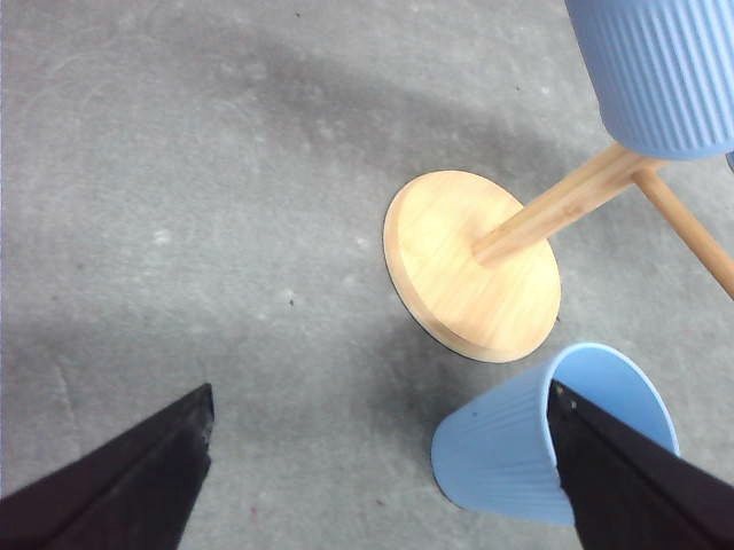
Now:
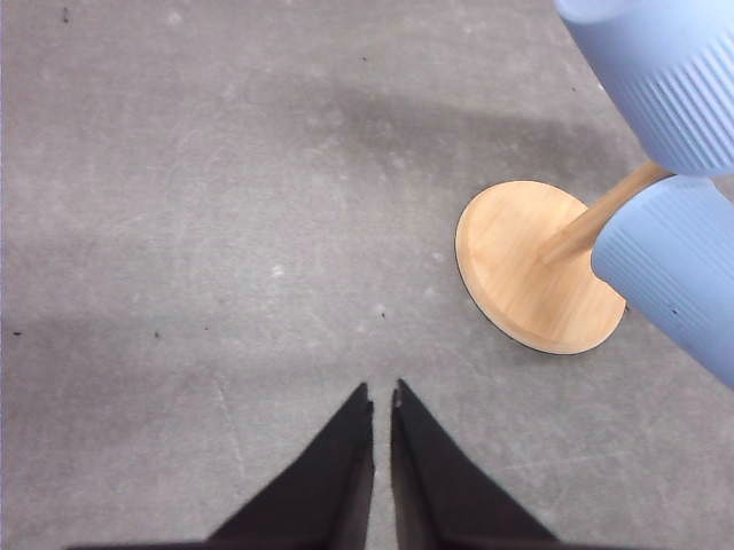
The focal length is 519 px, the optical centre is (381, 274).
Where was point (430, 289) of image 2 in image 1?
[350, 277]
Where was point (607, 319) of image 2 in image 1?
[538, 328]
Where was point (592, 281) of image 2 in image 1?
[526, 285]
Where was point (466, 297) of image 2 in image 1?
[390, 290]
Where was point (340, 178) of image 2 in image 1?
[254, 139]
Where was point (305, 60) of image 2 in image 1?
[227, 2]
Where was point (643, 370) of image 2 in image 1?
hidden
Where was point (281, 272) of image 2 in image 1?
[166, 238]
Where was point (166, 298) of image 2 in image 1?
[3, 254]
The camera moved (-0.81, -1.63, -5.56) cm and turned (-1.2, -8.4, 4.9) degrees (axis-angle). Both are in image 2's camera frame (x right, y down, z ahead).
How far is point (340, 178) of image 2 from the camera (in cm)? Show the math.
In image 1: (254, 139)
Lens distortion: small
Corrected for the turn = (254, 139) rotated by (1.2, 8.4, -4.9) degrees = (321, 139)
Disparity in y = 139 - 178 = -39 px
Pixels from centre = 139 - 274 = -135 px
Depth = (focal length * move down - pixels from centre * move ahead) / disparity = (519 * (-1.63) - (-135) * (-5.56)) / (-39) = (-845.97 - 750.6) / (-39) = -1596.57 / (-39) = 40.9 cm
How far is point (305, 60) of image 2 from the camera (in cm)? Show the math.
In image 1: (227, 2)
Lens distortion: small
Corrected for the turn = (227, 2) rotated by (1.2, 8.4, -4.9) degrees = (283, 8)
Disparity in y = 8 - 60 = -52 px
Pixels from centre = 8 - 274 = -266 px
Depth = (focal length * move down - pixels from centre * move ahead) / disparity = (519 * (-1.63) - (-266) * (-5.56)) / (-52) = (-845.97 - 1478.96) / (-52) = -2324.93 / (-52) = 44.7 cm
